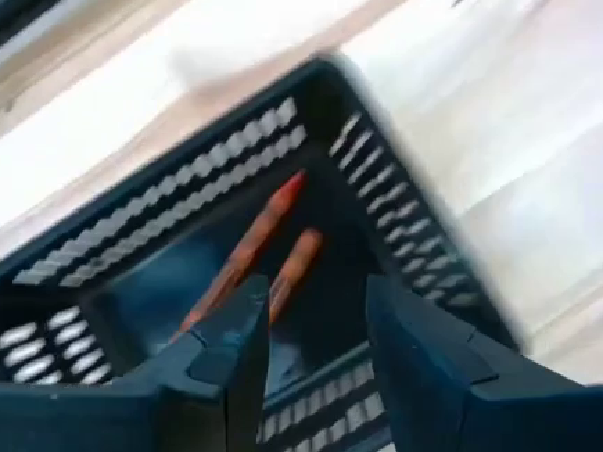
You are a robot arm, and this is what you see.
Q1. Where does the black slotted plastic basket seen at (392,208) sit laterally compared with the fingertips?
A1. Right by 2.9 cm.

Q2. The black slotted plastic basket seen at (392,208) — how far ahead of the fingertips along the approach axis?
A2. 5.6 cm.

Q3. I'm the arm. In my wrist camera, how far is the black slotted plastic basket seen at (392,208) above or below where I'm pointing?
A3. Up by 0.4 cm.

